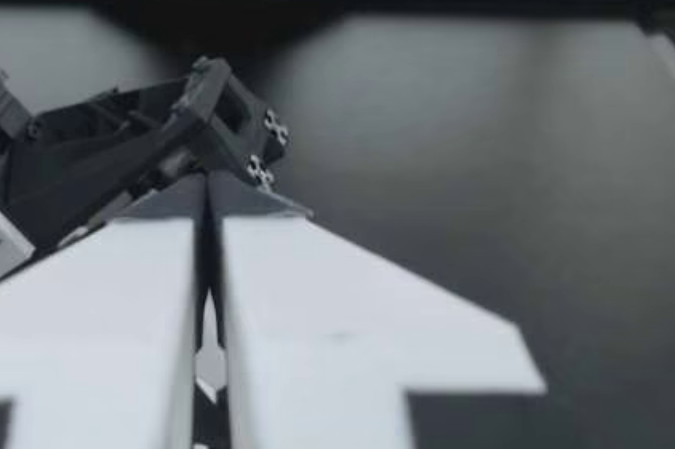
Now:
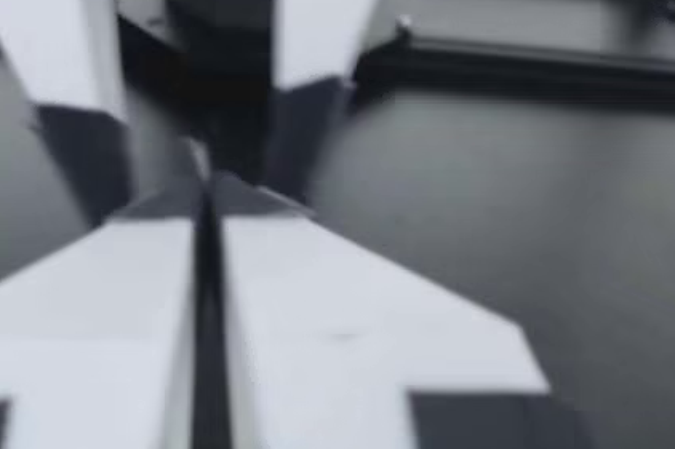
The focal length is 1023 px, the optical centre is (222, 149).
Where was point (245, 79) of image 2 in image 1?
[213, 10]
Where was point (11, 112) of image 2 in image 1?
[16, 49]
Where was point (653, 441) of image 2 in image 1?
[554, 255]
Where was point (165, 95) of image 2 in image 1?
[146, 27]
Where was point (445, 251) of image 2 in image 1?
[386, 131]
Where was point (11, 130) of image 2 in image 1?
[17, 62]
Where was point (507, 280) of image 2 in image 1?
[438, 149]
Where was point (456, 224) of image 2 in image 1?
[396, 110]
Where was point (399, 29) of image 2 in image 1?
out of view
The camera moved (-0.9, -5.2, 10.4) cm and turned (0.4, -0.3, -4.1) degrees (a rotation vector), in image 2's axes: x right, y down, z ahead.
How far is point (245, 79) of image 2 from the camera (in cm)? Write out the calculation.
Match in image 1: (213, 10)
Lens distortion: small
Without the rotation = (213, 10) rotated by (-0.4, 0.3, 4.1) degrees = (228, 17)
Disparity in y = 17 - 79 = -62 px
Pixels from centre = 17 - 149 = -132 px
Depth = (focal length * move down - pixels from centre * move ahead) / disparity = (1023 * (-5.2) - (-132) * 10.4) / (-62) = (-5319.6 - (-1372.8)) / (-62) = -3946.8 / (-62) = 63.7 cm
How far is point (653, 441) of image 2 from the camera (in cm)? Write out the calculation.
Match in image 1: (554, 255)
Lens distortion: small
Without the rotation = (554, 255) rotated by (-0.4, 0.3, 4.1) degrees = (551, 286)
Disparity in y = 286 - 441 = -155 px
Pixels from centre = 286 - 149 = 137 px
Depth = (focal length * move down - pixels from centre * move ahead) / disparity = (1023 * (-5.2) - 137 * 10.4) / (-155) = (-5319.6 - 1424.8) / (-155) = -6744.4 / (-155) = 43.5 cm
